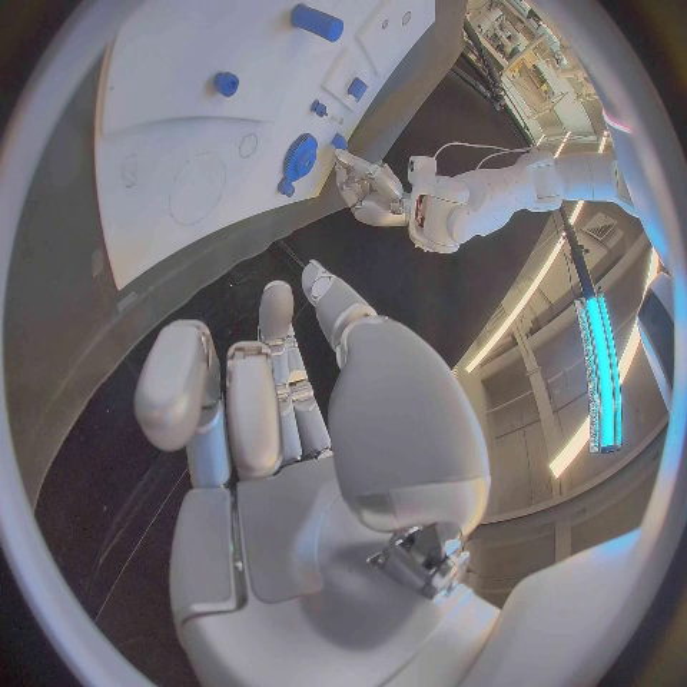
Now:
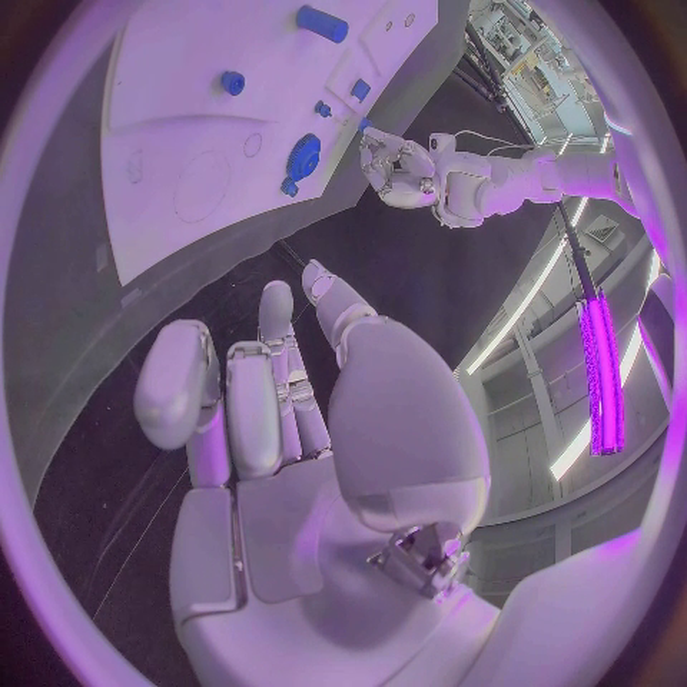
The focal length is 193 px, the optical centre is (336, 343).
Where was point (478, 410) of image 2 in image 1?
[477, 408]
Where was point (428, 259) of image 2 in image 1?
[426, 258]
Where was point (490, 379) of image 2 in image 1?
[488, 378]
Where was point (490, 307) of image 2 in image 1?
[488, 305]
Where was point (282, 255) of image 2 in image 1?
[280, 255]
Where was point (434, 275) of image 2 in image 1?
[432, 274]
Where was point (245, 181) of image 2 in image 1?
[241, 182]
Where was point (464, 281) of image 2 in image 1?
[462, 279]
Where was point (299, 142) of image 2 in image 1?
[295, 142]
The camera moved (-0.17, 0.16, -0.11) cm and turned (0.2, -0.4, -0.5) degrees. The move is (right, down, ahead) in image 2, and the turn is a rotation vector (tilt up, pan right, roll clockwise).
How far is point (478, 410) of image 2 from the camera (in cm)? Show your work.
In image 1: (477, 408)
Lens distortion: too large to triangulate
Depth by eye ≈ 197.4 cm
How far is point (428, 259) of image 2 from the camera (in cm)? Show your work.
In image 1: (426, 258)
Lens distortion: too large to triangulate
Depth by eye ≈ 95.2 cm
